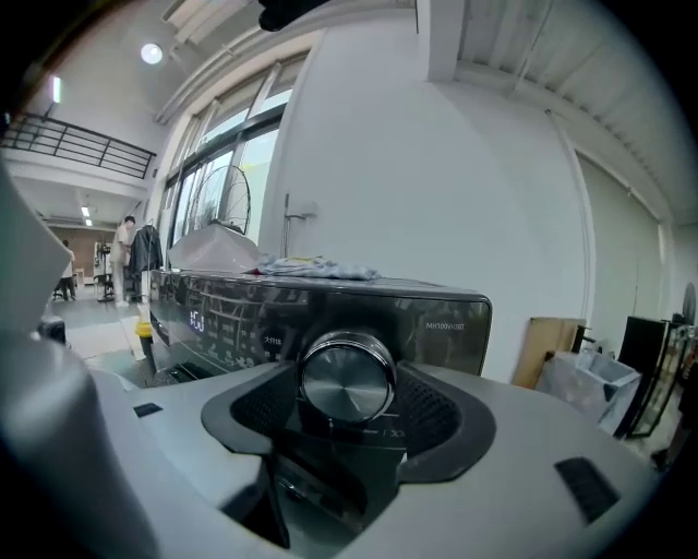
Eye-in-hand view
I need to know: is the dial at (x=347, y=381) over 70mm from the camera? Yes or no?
yes
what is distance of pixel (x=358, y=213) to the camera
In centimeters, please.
about 84.7cm
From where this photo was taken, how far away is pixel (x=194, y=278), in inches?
about 5.8in
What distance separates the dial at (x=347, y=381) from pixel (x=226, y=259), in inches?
about 11.4in
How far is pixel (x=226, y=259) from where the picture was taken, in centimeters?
about 25.6cm
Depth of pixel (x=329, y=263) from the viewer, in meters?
about 0.279m
